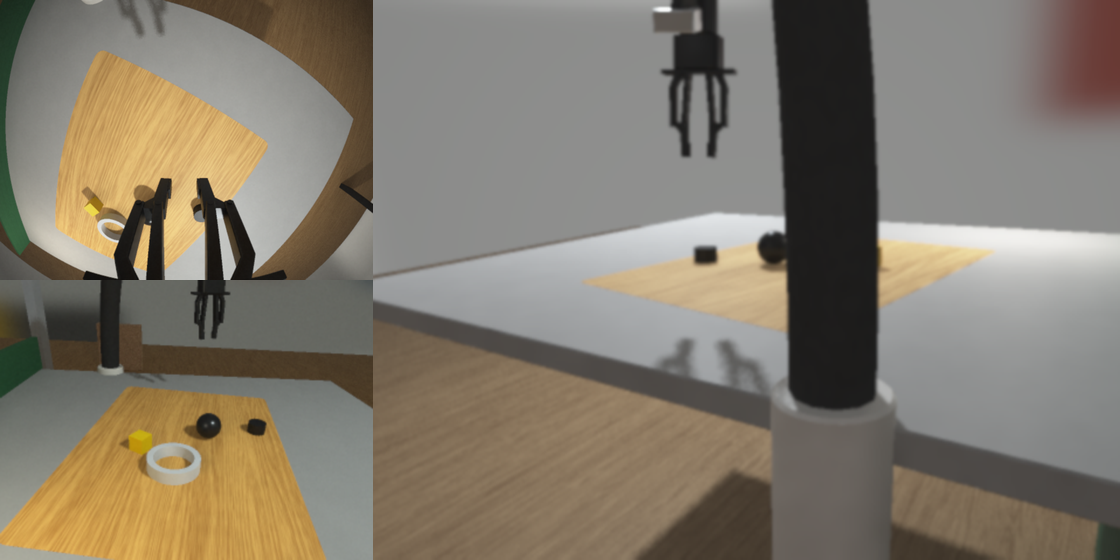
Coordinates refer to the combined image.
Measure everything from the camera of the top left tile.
The cap at x=198, y=213 and point x=53, y=89 are 45 centimeters apart.
Along the camera's viewing axis, the cap at x=198, y=213 is 36 centimeters out.
The vector from the block at x=94, y=205 to point x=60, y=230 has a length of 29 centimeters.
The camera is separated from point x=293, y=136 by 34 centimeters.
